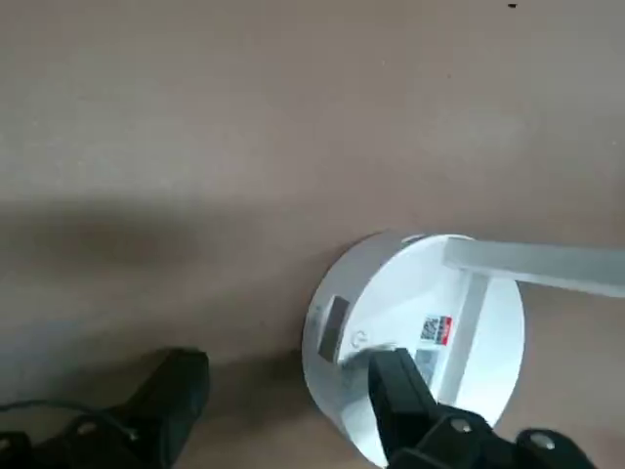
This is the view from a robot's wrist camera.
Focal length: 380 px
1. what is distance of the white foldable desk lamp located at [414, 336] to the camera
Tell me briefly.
About 17.2 centimetres from the camera.
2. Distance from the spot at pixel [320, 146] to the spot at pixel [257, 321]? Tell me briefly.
Approximately 9.0 centimetres.
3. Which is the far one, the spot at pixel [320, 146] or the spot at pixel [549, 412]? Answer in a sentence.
The spot at pixel [549, 412], it's more distant.
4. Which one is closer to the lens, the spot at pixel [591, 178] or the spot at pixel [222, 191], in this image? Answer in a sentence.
It looks like the spot at pixel [222, 191] is nearer.
